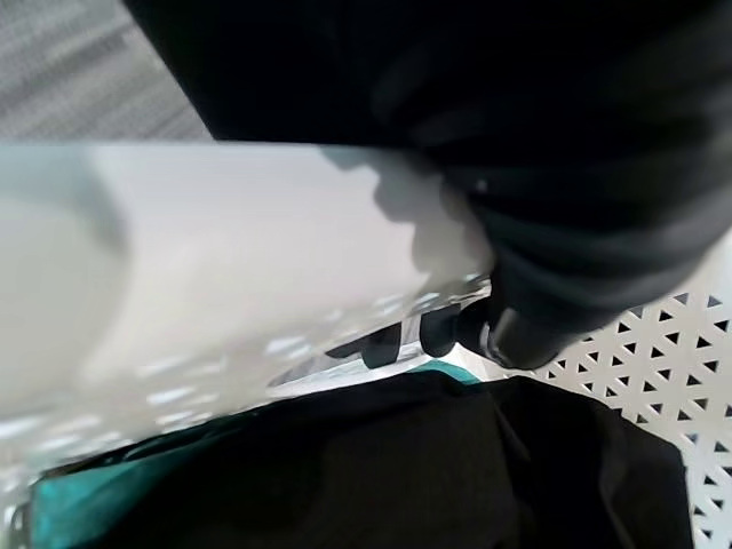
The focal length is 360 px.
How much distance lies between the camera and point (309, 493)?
0.362 ft

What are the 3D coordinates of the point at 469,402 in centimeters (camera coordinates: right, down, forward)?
(4.0, 4.4, 14.7)

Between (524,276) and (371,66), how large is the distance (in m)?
0.05

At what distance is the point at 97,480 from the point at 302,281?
0.317ft

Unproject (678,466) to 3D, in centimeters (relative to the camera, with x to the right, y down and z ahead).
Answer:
(13.5, 7.5, 15.6)

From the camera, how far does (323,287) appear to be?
6.7cm

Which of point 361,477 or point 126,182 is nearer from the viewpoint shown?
point 126,182

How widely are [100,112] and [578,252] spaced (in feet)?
2.51

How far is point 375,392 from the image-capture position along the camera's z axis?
14.1cm

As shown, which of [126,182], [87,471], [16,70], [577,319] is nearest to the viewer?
[126,182]

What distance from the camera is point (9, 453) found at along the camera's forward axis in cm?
6.5

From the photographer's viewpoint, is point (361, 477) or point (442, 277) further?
point (361, 477)

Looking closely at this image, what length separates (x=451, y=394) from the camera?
0.15 m

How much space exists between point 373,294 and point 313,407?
0.07 meters

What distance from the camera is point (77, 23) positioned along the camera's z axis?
1.912 feet

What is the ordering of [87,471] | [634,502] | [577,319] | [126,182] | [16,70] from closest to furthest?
[126,182]
[577,319]
[87,471]
[634,502]
[16,70]

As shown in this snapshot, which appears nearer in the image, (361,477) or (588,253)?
(588,253)

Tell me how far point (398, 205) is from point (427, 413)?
9.5cm

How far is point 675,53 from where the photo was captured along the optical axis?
4.0 centimetres

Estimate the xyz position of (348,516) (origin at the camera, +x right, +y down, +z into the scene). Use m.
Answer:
(-0.008, 0.068, 0.110)

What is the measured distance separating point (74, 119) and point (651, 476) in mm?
795

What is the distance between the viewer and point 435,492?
0.12m

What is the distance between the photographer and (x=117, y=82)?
1.984 ft
